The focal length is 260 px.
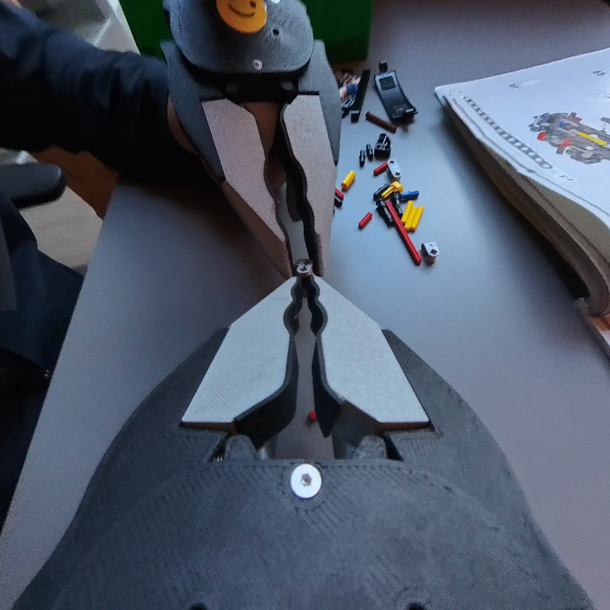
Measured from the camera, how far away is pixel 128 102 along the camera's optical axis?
225 millimetres

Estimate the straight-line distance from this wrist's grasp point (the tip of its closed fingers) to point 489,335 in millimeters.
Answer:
120

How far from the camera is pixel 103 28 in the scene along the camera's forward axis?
2803 mm

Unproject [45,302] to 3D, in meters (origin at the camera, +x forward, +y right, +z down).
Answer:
(0.225, -0.228, -0.002)

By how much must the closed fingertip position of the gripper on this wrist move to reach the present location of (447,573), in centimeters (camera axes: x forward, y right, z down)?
(-11.3, 2.2, 5.5)

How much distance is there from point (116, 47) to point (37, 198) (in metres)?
3.530

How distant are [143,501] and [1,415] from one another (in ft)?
0.771

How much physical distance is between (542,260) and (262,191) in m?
0.190

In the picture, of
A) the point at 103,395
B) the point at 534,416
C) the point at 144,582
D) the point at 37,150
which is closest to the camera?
the point at 144,582

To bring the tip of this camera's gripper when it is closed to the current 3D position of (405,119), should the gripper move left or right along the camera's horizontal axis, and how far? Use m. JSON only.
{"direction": "right", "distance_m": 0.102}

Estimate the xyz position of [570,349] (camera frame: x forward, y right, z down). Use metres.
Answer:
(0.149, 0.154, 0.026)

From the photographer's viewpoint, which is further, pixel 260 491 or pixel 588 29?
pixel 588 29

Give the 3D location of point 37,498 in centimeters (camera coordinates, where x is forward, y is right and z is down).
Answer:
(15.9, -16.6, 12.0)

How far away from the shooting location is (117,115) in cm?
23.0

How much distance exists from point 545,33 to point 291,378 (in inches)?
18.58

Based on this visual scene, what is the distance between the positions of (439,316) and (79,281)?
346mm

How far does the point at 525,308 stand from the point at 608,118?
0.192 meters

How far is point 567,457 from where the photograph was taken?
0.128 m

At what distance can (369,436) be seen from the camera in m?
0.064

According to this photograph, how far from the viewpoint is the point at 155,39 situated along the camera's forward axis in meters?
0.308

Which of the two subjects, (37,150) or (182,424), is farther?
(37,150)

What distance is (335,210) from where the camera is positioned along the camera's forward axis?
0.218m

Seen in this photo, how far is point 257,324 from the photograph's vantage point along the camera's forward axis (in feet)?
0.320

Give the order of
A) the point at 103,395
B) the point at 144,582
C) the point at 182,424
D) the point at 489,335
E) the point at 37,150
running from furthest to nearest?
the point at 37,150 → the point at 103,395 → the point at 489,335 → the point at 182,424 → the point at 144,582

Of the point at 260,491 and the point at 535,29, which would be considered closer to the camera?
the point at 260,491

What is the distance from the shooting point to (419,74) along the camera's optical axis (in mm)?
289

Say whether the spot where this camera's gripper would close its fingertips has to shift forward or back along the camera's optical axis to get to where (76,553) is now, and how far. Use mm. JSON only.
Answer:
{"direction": "back", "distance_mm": 109}
